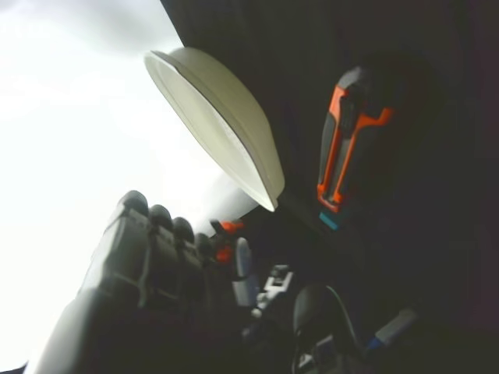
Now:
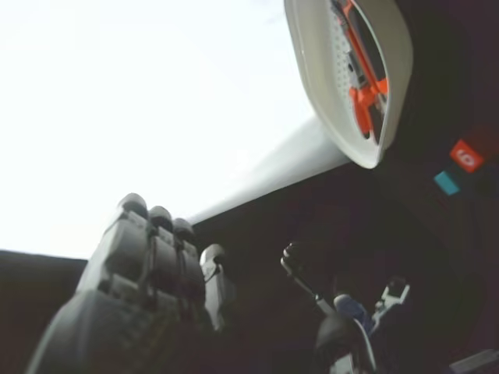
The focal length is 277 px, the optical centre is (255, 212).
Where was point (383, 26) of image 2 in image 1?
[226, 106]
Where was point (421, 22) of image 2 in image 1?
[261, 96]
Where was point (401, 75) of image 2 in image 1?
[260, 137]
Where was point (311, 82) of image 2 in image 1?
[207, 143]
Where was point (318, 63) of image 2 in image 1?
[207, 126]
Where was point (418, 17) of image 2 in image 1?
[257, 92]
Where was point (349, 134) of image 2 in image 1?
[253, 181]
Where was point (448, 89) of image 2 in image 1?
[301, 143]
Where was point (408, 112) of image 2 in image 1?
[285, 160]
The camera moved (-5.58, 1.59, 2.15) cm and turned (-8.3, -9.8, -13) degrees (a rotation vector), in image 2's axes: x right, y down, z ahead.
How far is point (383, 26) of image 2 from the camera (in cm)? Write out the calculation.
Same point in image 1: (226, 106)
Lens distortion: too large to triangulate
Depth ≈ 19.0 cm
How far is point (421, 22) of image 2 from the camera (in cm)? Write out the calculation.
Same point in image 1: (261, 96)
Lens distortion: too large to triangulate
Depth ≈ 20.1 cm
